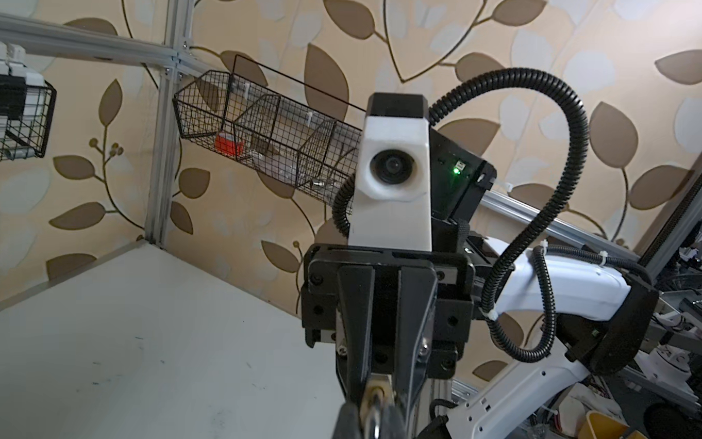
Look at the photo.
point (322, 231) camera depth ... 808 mm
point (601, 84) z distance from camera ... 572 mm
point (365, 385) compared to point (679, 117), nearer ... point (365, 385)
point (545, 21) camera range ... 573 mm
